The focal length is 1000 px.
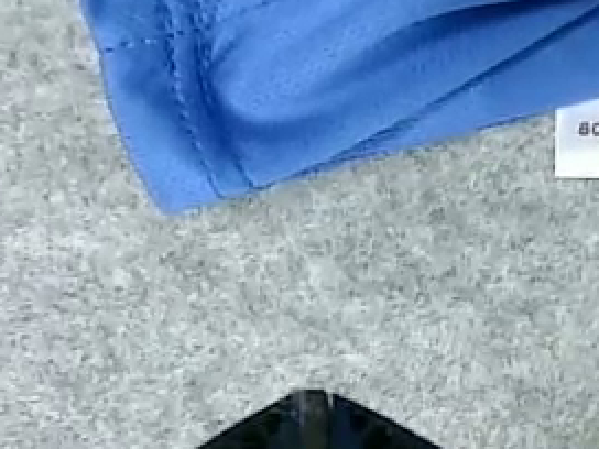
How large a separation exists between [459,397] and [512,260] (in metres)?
0.032

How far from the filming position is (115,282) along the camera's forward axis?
0.677ft

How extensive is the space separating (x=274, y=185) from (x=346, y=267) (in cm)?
2.2

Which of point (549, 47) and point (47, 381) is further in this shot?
point (47, 381)

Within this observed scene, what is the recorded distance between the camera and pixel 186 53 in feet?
0.599

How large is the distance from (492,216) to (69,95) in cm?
8.5

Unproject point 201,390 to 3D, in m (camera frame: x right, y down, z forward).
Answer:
(-0.021, 0.035, 0.212)

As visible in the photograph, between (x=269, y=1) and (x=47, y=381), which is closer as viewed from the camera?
(x=269, y=1)

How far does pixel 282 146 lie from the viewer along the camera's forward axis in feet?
0.603

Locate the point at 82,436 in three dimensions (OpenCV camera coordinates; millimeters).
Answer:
(-46, 46, 217)

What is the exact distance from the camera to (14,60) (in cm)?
19.5

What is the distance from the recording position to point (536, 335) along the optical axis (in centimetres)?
20.1

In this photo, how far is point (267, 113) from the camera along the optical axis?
182 millimetres

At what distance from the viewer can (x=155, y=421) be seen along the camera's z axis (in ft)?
0.705

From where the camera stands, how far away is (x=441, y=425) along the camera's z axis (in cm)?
20.8

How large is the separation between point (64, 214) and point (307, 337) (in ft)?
0.178

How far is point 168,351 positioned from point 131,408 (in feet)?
0.052

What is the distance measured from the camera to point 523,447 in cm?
20.9

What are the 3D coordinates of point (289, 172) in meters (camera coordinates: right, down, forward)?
(-0.002, -0.010, 0.187)
